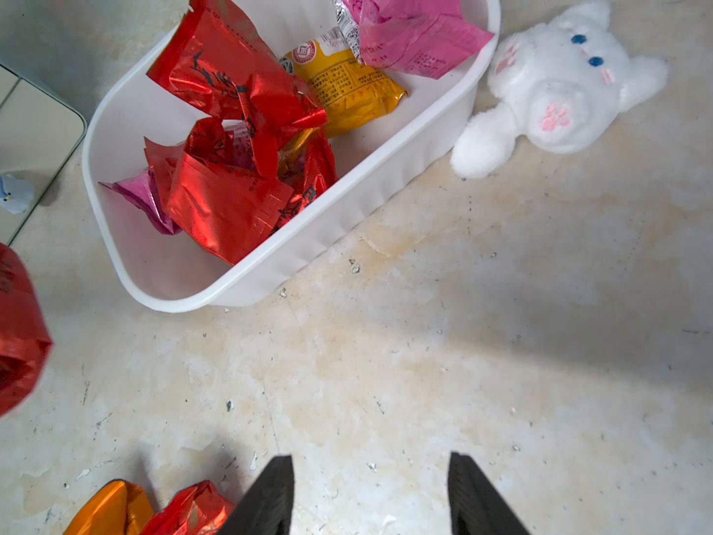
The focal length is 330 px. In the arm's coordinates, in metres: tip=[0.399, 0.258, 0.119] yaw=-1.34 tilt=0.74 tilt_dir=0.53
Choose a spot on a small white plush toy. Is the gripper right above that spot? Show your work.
Small white plush toy: pixel (566, 78)
Going straight down, the gripper lands at: (405, 424)
Offset right in the picture ~ 0.092 m
Offset up in the picture ~ 0.166 m
Picture right, in the arm's axes = (cos(yaw), sin(yaw)) = (cos(-1.34), sin(-1.34)) = (0.229, -0.973)
Picture up, in the arm's axes = (-sin(yaw), cos(yaw)) = (0.973, 0.229)
Move = offset right * picture right + offset up * picture up = 0.092 * (0.229, -0.973) + 0.166 * (0.973, 0.229) = (0.183, -0.052) m
Target = tip + move = (0.399, 0.258) + (0.183, -0.052) = (0.582, 0.206) m
Length of the move = sqrt(0.183**2 + (-0.052)**2) = 0.190 m
Lined up (within 0.02 m)? 0.190 >= 0.02, so no
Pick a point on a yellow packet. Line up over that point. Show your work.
Yellow packet: pixel (357, 92)
Going straight down, the gripper lands at: (405, 424)
Offset right in the picture ~ -0.019 m
Offset up in the picture ~ 0.181 m
Picture right, in the arm's axes = (cos(yaw), sin(yaw)) = (cos(-1.34), sin(-1.34)) = (0.229, -0.973)
Picture up, in the arm's axes = (-sin(yaw), cos(yaw)) = (0.973, 0.229)
Move = offset right * picture right + offset up * picture up = -0.019 * (0.229, -0.973) + 0.181 * (0.973, 0.229) = (0.172, 0.060) m
Target = tip + move = (0.399, 0.258) + (0.172, 0.060) = (0.571, 0.318) m
Length of the move = sqrt(0.172**2 + 0.060**2) = 0.182 m
Lined up already (within 0.02 m)? 0.182 >= 0.02, so no
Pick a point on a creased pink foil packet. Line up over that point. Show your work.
Creased pink foil packet: pixel (415, 35)
Going straight down, the gripper lands at: (405, 424)
Offset right in the picture ~ 0.019 m
Offset up in the picture ~ 0.164 m
Picture right, in the arm's axes = (cos(yaw), sin(yaw)) = (cos(-1.34), sin(-1.34)) = (0.229, -0.973)
Picture up, in the arm's axes = (-sin(yaw), cos(yaw)) = (0.973, 0.229)
Move = offset right * picture right + offset up * picture up = 0.019 * (0.229, -0.973) + 0.164 * (0.973, 0.229) = (0.164, 0.019) m
Target = tip + move = (0.399, 0.258) + (0.164, 0.019) = (0.563, 0.277) m
Length of the move = sqrt(0.164**2 + 0.019**2) = 0.165 m
Lined up already (within 0.02 m)? 0.165 >= 0.02, so no
